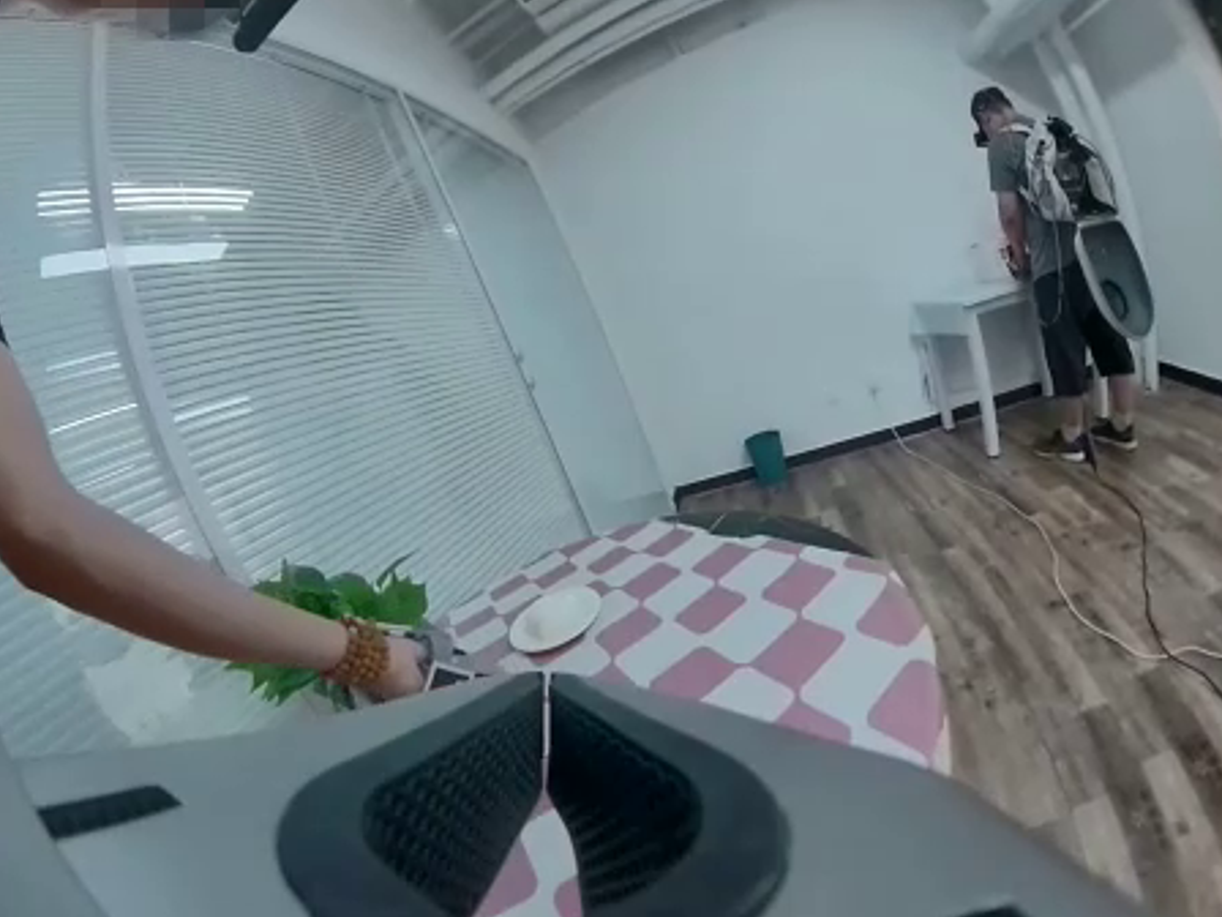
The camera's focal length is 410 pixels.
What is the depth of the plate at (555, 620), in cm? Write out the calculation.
Actual size ≈ 13.1 cm
Edges: (511, 643), (599, 599)
Apparent size = √((599 - 511)² + (643 - 599)²) = 98 px
Depth = focal length × actual size / apparent size = 410 × 13.1 / 98 = 54.8 cm
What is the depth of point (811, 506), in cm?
172.6
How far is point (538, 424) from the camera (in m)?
1.358
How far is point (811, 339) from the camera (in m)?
1.902
